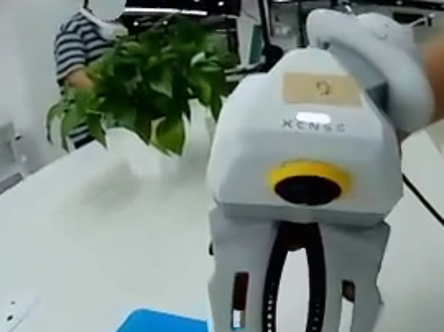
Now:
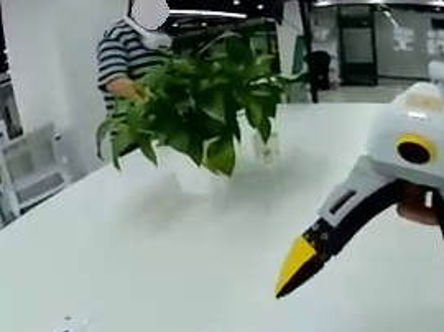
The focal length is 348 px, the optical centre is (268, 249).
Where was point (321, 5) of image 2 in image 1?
[282, 1]
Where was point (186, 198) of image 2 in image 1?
[137, 181]
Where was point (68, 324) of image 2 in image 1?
[13, 309]
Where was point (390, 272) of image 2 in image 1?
hidden
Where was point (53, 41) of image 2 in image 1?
[13, 40]
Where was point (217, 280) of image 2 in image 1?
[164, 255]
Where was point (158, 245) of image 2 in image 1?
[106, 227]
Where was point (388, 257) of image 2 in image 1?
hidden
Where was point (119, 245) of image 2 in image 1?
[68, 230]
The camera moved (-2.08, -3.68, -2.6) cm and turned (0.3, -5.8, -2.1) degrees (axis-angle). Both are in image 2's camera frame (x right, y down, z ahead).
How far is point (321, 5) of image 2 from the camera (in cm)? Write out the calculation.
Match in image 1: (282, 1)
Lens distortion: too large to triangulate
Depth by eye ≈ 518.3 cm
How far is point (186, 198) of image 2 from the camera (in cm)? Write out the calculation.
Match in image 1: (137, 181)
Lens distortion: too large to triangulate
Depth by eye ≈ 76.0 cm
